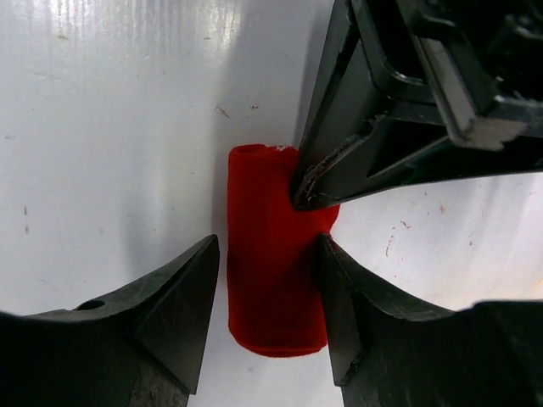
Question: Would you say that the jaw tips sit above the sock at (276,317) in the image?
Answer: yes

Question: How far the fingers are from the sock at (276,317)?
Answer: 0.032 metres

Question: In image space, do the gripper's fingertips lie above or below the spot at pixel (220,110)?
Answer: below

